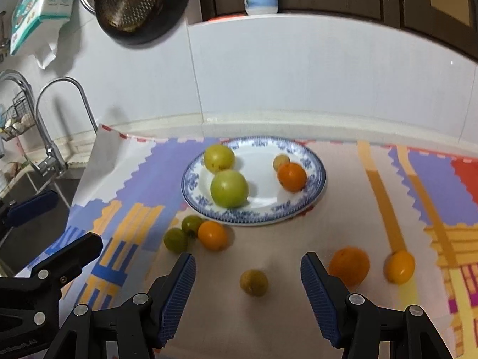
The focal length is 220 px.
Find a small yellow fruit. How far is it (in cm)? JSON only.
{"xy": [254, 282], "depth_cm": 18.7}
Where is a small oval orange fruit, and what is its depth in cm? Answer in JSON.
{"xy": [212, 234], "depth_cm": 23.1}
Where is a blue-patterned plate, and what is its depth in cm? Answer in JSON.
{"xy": [269, 203], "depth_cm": 28.7}
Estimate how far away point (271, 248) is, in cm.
24.0
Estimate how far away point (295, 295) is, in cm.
19.5
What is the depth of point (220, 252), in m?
0.241
